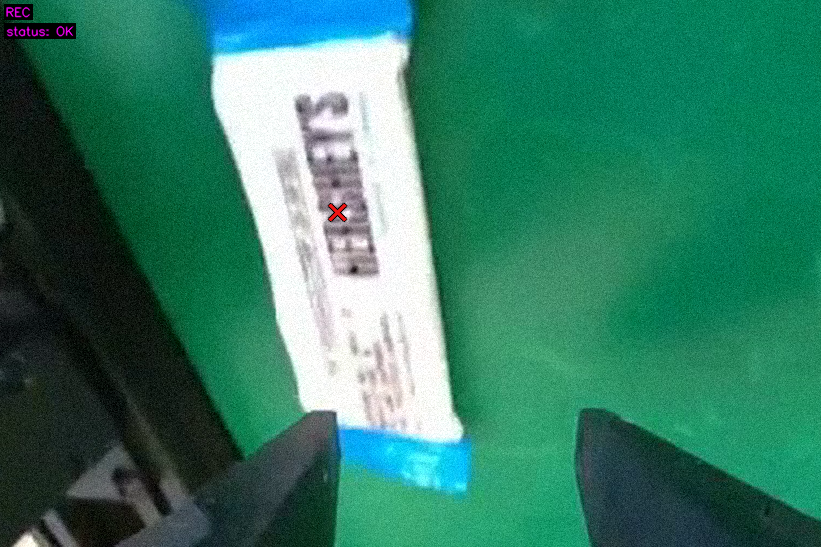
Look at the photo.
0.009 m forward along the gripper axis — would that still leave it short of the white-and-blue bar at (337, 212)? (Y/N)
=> Y.
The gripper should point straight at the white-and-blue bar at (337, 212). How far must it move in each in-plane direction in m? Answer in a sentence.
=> Adjust 0.021 m to the left and 0.033 m up.
